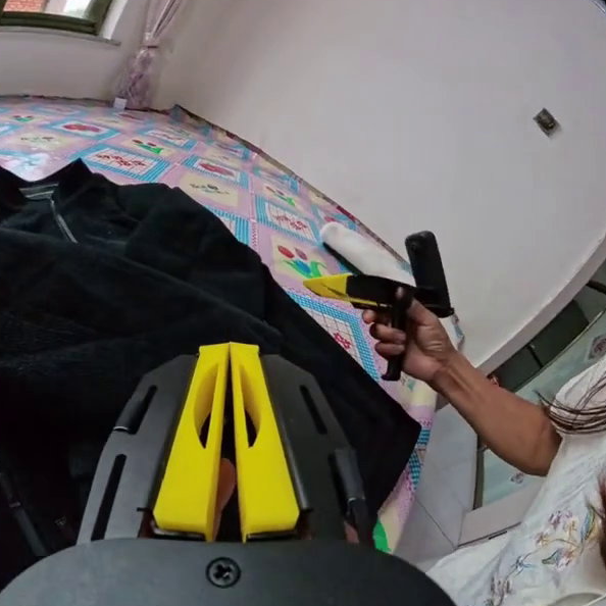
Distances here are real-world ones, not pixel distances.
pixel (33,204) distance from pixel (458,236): 141.2 centimeters
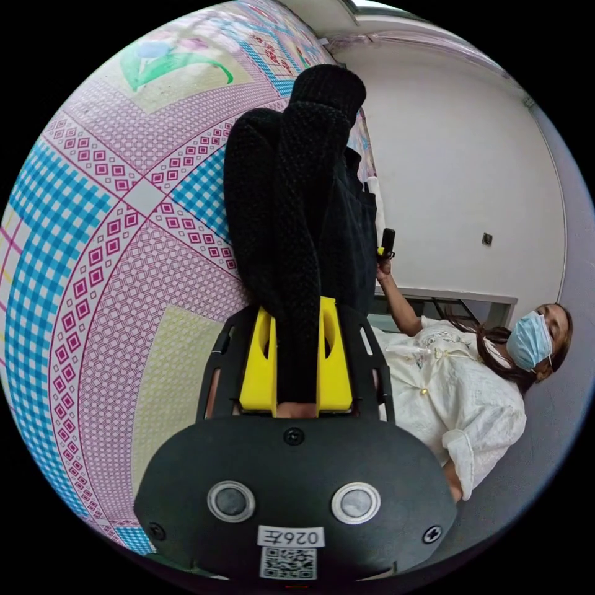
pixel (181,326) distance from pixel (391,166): 168.1 centimeters
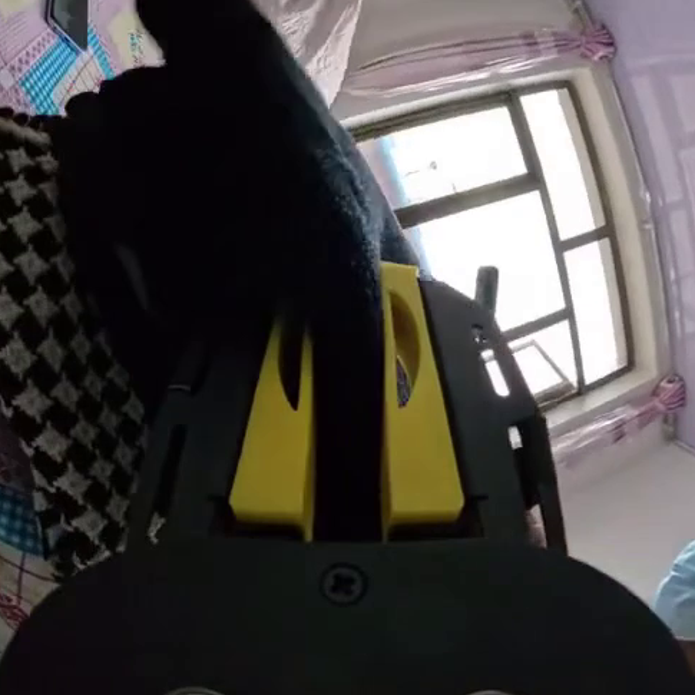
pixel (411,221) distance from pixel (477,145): 69.8 centimeters
